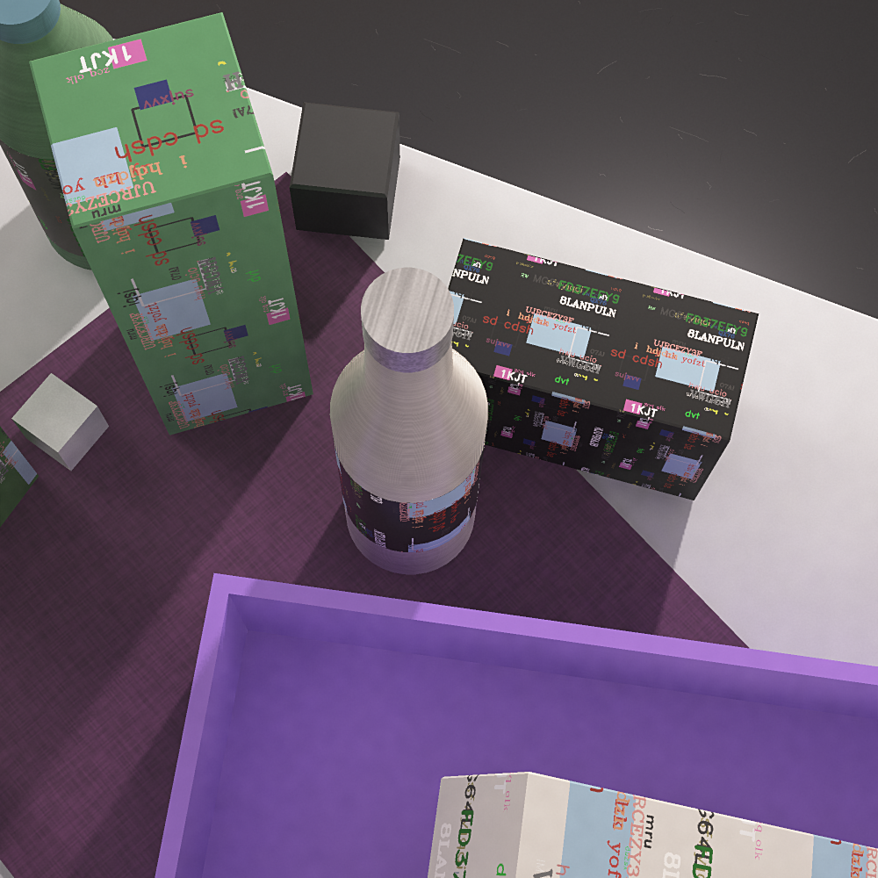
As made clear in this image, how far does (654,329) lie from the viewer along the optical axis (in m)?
0.642

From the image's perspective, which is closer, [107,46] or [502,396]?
[107,46]

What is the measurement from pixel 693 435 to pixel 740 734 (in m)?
0.141

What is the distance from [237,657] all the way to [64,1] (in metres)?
1.108

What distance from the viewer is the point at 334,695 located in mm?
674

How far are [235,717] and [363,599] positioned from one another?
10.0 cm

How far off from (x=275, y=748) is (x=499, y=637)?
0.390 ft

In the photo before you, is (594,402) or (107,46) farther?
(594,402)

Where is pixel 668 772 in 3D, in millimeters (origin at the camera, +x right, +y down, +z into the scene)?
(101, 146, 665)

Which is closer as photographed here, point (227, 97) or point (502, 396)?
point (227, 97)

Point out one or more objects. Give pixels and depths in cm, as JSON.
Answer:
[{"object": "box", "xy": [600, 367], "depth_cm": 63.6}, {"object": "block", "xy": [345, 170], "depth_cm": 71.1}]

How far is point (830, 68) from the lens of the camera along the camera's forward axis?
156.3 centimetres

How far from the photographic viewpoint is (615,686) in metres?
0.677

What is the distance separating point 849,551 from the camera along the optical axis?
2.310 ft

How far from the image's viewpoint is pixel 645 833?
54.7 cm

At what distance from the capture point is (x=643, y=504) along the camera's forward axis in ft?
2.330

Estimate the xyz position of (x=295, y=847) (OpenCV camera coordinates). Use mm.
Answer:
(-62, 176, 653)

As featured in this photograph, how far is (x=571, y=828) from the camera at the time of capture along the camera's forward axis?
53.2 cm
